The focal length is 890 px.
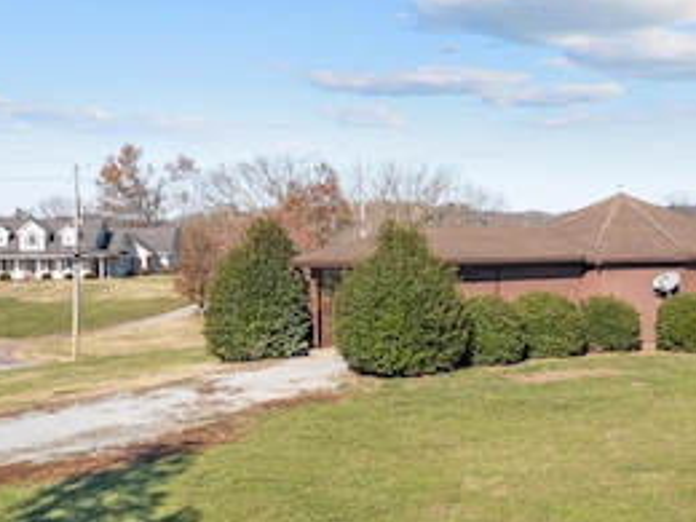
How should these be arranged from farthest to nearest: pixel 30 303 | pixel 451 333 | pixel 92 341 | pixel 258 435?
pixel 30 303 > pixel 92 341 > pixel 451 333 > pixel 258 435

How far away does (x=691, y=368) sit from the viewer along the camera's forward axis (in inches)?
779

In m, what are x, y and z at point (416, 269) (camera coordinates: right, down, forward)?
(1.65, 0.22, 20.75)

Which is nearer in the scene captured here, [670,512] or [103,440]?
[670,512]

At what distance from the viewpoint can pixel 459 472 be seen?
12.5 metres

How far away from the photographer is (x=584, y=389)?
1784cm

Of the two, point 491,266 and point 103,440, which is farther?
point 491,266

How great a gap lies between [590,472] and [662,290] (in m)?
13.8

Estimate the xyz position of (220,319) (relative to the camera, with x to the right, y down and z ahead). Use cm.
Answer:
(-338, 164, 2449)

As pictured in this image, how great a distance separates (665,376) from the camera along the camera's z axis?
61.8ft

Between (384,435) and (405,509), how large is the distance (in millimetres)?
3765

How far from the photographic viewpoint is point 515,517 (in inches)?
416

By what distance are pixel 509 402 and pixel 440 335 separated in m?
3.86

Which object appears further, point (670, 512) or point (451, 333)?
point (451, 333)

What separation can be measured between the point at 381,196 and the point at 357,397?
47.0 meters

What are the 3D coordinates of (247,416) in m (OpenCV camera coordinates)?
(-1.83, 2.93, 16.79)

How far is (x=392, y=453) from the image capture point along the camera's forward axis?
13655 millimetres

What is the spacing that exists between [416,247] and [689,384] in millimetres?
6900

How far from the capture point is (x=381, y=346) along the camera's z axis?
20213 millimetres

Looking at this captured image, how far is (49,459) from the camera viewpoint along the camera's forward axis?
46.6ft

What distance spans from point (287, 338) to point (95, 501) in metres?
12.9

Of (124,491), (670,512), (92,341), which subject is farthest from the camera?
(92,341)

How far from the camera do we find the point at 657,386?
17779mm
